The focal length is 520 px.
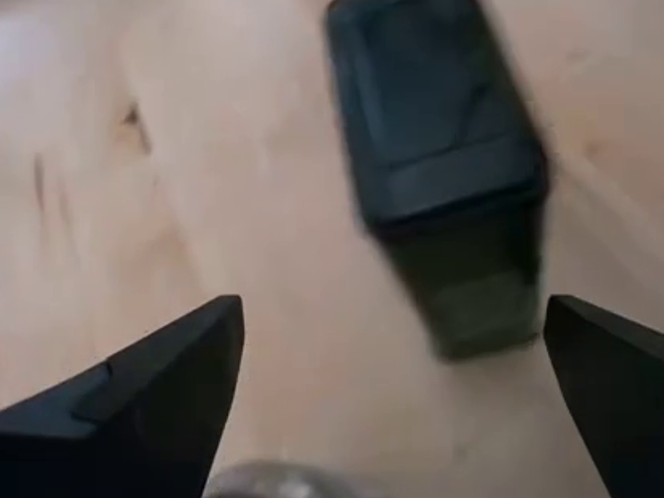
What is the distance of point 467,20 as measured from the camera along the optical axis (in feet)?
0.30

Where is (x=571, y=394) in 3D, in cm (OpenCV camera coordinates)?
(4.5, 2.7, 9.6)

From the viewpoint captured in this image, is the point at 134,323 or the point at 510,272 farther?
the point at 134,323

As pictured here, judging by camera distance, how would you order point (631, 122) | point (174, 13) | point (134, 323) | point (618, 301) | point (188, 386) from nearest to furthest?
point (188, 386), point (618, 301), point (631, 122), point (134, 323), point (174, 13)

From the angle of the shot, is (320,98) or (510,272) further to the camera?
(320,98)

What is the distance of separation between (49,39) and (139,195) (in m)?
0.15

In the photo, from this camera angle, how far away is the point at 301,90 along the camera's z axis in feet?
0.70

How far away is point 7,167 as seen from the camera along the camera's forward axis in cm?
25.3

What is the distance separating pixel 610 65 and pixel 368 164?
13.4 cm

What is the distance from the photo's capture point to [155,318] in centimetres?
18.6

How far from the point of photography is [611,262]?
14.5 centimetres

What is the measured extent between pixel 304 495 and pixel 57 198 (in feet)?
0.56

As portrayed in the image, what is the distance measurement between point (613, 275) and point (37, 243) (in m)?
0.22

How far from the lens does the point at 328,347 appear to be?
16.1 cm

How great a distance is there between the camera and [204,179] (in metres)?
0.21

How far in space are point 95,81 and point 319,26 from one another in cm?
11.8

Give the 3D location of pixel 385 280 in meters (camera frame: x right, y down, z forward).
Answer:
(0.017, 0.010, 0.165)

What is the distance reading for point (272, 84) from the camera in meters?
0.22

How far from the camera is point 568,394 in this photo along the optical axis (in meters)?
0.10

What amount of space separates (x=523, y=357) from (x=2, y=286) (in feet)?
0.67

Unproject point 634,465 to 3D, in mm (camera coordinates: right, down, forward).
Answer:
(46, 33, 79)

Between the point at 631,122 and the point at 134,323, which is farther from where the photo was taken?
the point at 134,323

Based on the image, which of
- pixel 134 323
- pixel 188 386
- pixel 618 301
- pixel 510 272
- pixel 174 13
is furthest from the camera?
pixel 174 13
